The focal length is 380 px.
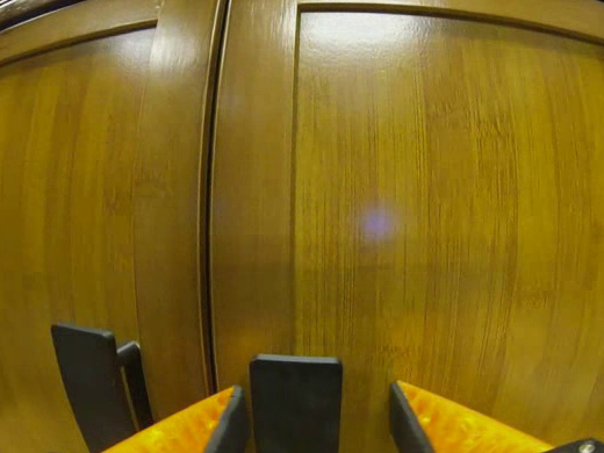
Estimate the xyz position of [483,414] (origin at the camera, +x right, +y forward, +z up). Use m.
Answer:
(0.087, 0.141, -0.103)

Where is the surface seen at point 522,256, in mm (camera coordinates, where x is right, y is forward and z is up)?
(95, 140, -15)

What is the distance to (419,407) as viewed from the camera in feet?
0.39

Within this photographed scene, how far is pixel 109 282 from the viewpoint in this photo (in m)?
0.16

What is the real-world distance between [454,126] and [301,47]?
7.9 cm

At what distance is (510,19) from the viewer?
137 mm

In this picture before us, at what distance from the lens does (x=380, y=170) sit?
147 millimetres

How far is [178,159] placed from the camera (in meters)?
0.15

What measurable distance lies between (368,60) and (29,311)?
234 mm

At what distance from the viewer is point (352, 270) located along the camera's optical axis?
0.487 feet

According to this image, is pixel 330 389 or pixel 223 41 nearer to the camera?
pixel 330 389

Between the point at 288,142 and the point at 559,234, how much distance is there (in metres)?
0.13

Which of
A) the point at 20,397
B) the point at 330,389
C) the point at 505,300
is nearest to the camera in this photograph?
the point at 330,389

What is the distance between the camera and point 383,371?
14.7 centimetres

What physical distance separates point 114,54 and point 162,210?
0.333 feet

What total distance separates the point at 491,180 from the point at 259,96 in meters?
0.11

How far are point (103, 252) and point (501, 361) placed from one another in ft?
0.64

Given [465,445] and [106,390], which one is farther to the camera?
[106,390]

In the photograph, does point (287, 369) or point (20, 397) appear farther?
point (20, 397)

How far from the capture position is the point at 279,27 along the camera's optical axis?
0.15 m

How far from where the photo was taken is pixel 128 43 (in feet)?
0.52

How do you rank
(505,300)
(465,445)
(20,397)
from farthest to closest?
(20,397), (505,300), (465,445)

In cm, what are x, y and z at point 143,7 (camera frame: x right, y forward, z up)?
(-8.7, 15.5, 13.4)
